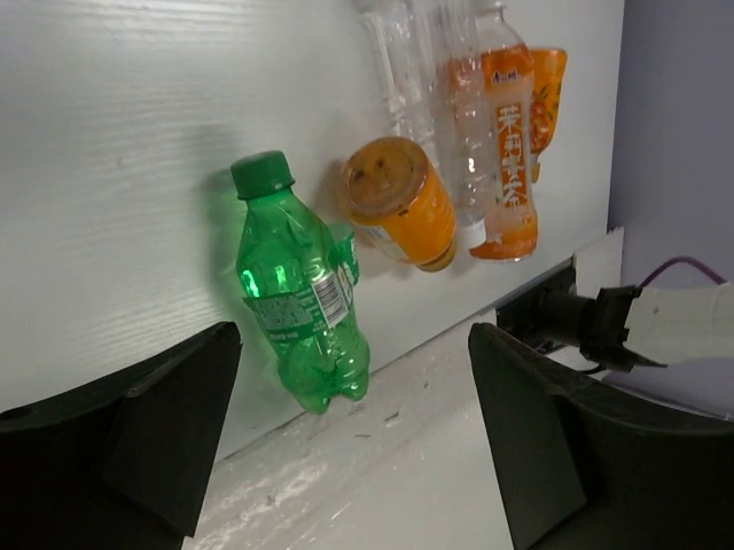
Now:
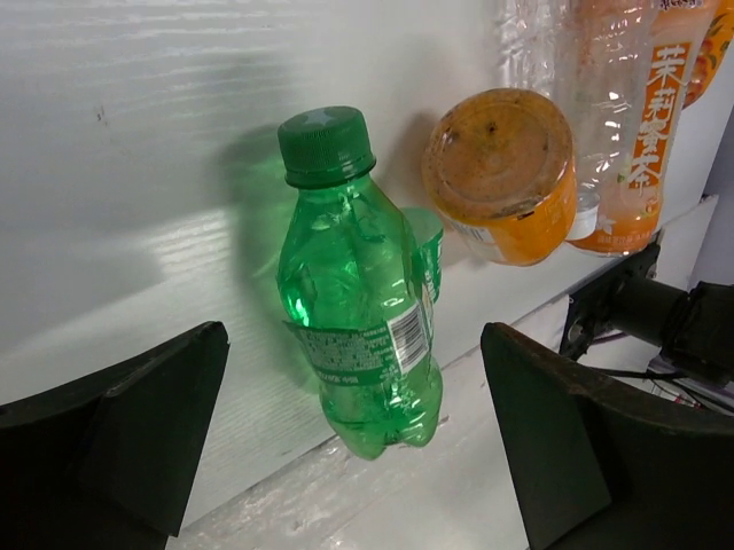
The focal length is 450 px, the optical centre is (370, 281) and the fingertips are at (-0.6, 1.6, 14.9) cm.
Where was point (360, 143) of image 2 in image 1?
[282, 170]
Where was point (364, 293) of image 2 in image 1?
[294, 268]
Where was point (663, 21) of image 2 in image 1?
[496, 90]
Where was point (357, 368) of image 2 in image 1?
[295, 324]
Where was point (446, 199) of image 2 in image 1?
[353, 211]
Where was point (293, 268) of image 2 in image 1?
[244, 256]
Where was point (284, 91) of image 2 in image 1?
[236, 146]
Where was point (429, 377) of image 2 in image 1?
[355, 340]
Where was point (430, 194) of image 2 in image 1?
[343, 210]
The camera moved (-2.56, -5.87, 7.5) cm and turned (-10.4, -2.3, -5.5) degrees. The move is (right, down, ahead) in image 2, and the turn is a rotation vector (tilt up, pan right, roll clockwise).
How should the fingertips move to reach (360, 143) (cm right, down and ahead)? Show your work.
Match in image 1: (282, 170)
Lens distortion: small
With the camera's turn undone = (282, 170) rotated by (10.4, 2.3, 5.5) degrees = (311, 72)
Shift in y = 72 - 143 = -71 px
Pixels from centre = 72 - 281 = -209 px
Depth = (focal length × move down - pixels from centre × move ahead) / shift = (450 × (-5.87) - (-209) × 7.5) / (-71) = (-2641.5 - (-1567.5)) / (-71) = -1074 / (-71) = 15.1 cm
Right of the camera = (x - centre x) × depth / focal length = (360 - 370) × 15.1 / 450 = -0.3 cm
Down from the camera = (y - centre y) × depth / focal length = (143 - 281) × 15.1 / 450 = -4.6 cm
Offset = (right, down, depth) - fingertips = (-0.3, -4.6, 15.1) - (-0.6, 1.6, 14.9) = (0.3, -6.2, 0.2) cm
Between the fingers? no
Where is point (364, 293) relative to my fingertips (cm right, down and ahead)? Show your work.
Match in image 1: (294, 268)
Lens distortion: small
With the camera's turn undone = (294, 268) rotated by (10.4, 2.3, 5.5) degrees = (317, 179)
Shift in y = 179 - 293 = -114 px
Pixels from centre = 179 - 281 = -102 px
Depth = (focal length × move down - pixels from centre × move ahead) / shift = (450 × (-5.87) - (-102) × 7.5) / (-114) = (-2641.5 - (-765)) / (-114) = -1876.5 / (-114) = 16.5 cm
Right of the camera = (x - centre x) × depth / focal length = (364 - 370) × 16.5 / 450 = -0.2 cm
Down from the camera = (y - centre y) × depth / focal length = (293 - 281) × 16.5 / 450 = 0.4 cm
Offset = (right, down, depth) - fingertips = (-0.2, 0.4, 16.5) - (-0.6, 1.6, 14.9) = (0.4, -1.2, 1.6) cm
Between the fingers? no
